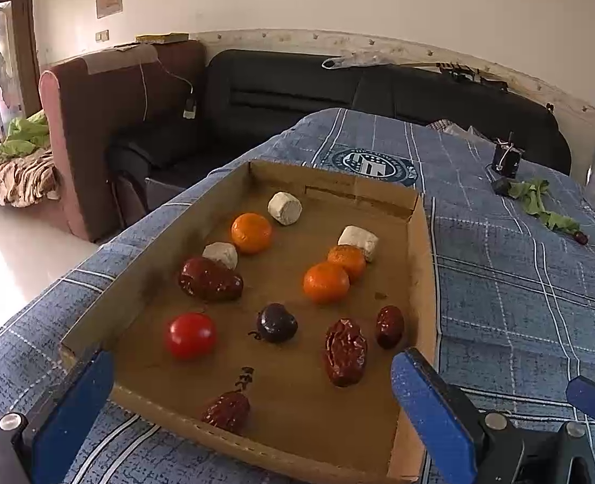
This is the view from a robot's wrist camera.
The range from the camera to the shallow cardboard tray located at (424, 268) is 25.4 cm.
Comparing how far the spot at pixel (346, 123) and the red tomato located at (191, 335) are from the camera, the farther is the spot at pixel (346, 123).
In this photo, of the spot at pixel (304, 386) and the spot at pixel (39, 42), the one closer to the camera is the spot at pixel (304, 386).
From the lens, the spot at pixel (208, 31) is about 163.0 cm away.
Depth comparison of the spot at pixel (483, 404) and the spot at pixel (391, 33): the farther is the spot at pixel (391, 33).
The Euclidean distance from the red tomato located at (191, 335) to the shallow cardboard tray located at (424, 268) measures 18.4 cm.
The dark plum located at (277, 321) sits 20.6 cm from the camera.
